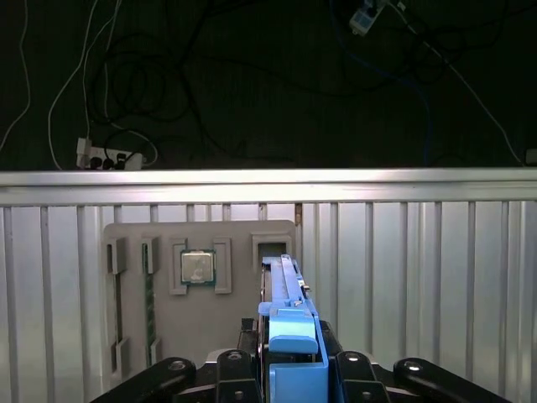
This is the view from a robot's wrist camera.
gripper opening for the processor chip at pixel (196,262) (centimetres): 3.4
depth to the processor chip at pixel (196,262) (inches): 13.6
